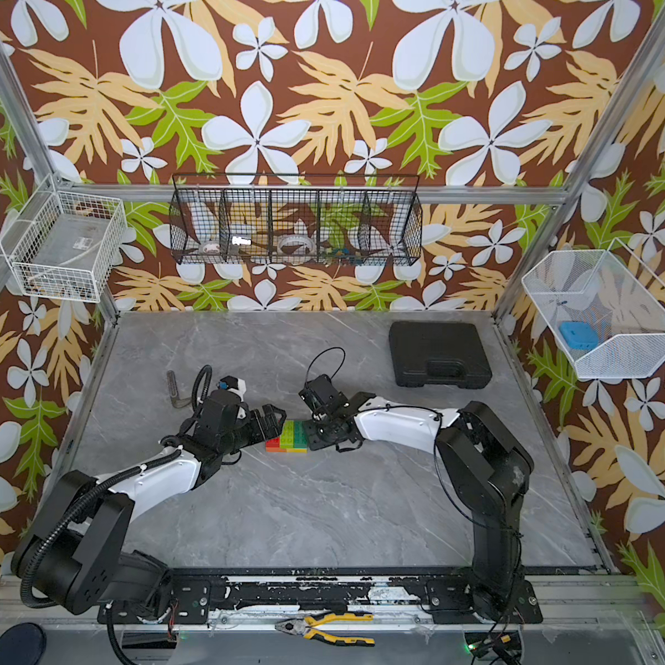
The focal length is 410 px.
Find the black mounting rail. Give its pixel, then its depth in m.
(423, 594), 0.773 m
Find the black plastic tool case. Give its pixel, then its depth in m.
(421, 358), 1.068 m
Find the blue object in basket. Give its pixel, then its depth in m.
(579, 335), 0.818 m
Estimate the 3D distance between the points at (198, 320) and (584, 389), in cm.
99.8
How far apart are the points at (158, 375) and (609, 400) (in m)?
1.045
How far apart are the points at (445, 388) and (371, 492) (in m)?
0.363
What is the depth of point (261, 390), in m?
1.064
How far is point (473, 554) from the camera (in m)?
0.637
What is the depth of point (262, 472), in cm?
92.0
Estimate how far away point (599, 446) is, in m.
0.873
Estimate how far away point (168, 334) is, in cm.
118.6
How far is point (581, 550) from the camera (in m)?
0.824
